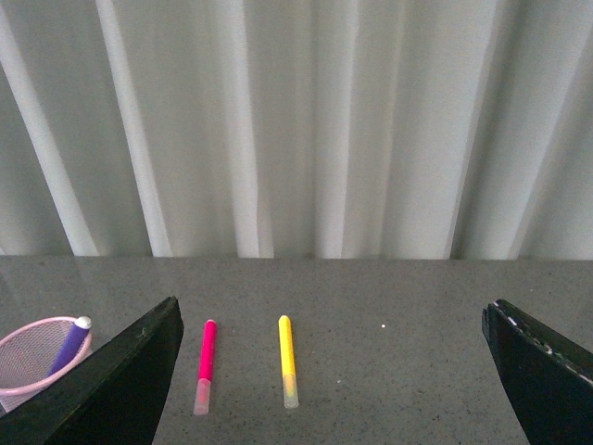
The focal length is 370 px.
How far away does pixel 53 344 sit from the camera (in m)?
0.380

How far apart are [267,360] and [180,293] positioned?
193mm

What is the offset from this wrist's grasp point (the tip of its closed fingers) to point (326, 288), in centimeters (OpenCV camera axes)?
(3.8, 7.4, 47.5)

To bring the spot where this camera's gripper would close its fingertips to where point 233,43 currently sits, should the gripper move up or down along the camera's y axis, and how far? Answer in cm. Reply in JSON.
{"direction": "up", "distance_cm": 25.8}

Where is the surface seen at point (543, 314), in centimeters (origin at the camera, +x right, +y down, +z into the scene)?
(35.2, 12.5, 52.2)

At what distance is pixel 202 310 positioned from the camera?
534 mm

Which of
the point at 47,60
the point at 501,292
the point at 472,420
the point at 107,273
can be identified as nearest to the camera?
the point at 472,420

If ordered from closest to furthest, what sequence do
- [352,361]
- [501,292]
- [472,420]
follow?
[472,420]
[352,361]
[501,292]

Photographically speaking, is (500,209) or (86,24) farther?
(500,209)

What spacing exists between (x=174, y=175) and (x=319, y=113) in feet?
0.814

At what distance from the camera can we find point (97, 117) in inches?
22.70

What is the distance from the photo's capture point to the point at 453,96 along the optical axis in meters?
0.514

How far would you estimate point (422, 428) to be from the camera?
1.230 feet

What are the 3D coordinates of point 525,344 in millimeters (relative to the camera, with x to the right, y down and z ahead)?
(51, 26, 82)

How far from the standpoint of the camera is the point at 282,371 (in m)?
0.431

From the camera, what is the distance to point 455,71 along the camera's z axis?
1.632 feet

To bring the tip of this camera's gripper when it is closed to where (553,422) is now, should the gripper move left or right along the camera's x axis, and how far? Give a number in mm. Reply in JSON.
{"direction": "right", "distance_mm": 45}

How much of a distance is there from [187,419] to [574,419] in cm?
39.3

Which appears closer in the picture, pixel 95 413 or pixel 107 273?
pixel 95 413

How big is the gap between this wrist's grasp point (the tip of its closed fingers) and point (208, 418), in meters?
0.351

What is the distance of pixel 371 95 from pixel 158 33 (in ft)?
0.985

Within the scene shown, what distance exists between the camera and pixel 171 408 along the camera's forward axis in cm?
39.7

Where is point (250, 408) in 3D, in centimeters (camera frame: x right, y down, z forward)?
(-5.0, 19.5, 39.6)

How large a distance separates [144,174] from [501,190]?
0.566 metres

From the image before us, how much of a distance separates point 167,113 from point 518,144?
1.717 feet

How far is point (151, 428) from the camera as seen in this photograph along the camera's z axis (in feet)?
0.280

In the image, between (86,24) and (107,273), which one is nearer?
(86,24)
